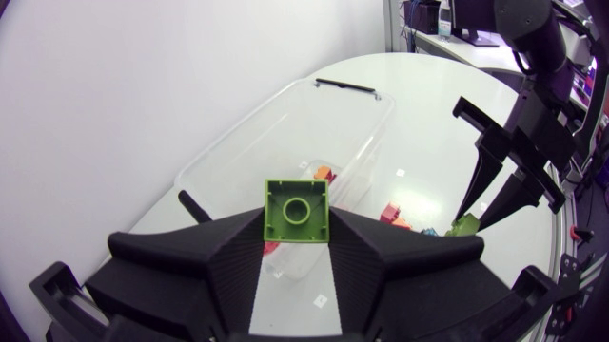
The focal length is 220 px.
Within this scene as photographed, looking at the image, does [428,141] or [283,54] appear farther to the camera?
[283,54]

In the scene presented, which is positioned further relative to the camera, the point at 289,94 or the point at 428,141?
the point at 428,141

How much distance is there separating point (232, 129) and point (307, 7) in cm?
65.9

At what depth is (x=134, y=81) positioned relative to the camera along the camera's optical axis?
362 mm

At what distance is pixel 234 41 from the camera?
20.71 inches

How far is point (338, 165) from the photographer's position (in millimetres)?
445

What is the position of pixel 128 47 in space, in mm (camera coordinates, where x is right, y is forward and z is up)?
(-360, 318, 234)

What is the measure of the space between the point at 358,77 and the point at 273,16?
359mm

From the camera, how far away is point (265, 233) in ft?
0.315

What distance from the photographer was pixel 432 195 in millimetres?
340

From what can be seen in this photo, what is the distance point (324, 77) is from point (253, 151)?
53.3cm

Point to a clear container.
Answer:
(238, 128)

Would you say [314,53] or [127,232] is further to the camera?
[314,53]

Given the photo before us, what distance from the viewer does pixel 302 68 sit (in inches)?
30.60

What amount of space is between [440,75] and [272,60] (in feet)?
2.007

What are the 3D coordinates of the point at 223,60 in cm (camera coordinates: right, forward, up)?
(-19.7, 52.5, 25.8)

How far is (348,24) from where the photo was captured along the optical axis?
0.906 metres

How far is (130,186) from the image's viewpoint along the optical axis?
42.3cm

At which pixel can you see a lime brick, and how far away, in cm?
(296,211), 10.5 cm
